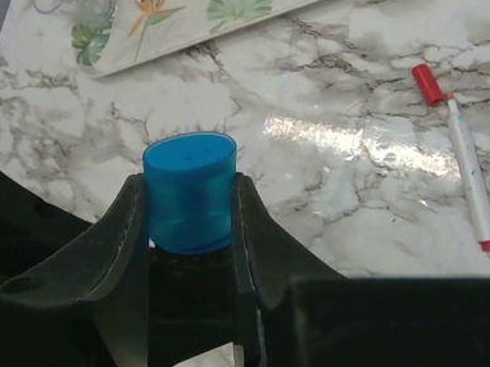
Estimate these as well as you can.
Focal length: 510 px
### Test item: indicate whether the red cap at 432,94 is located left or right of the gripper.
Hmm, right.

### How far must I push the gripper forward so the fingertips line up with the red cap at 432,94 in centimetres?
Approximately 16.8 cm.

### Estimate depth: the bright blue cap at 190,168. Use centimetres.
12.8 cm from the camera.

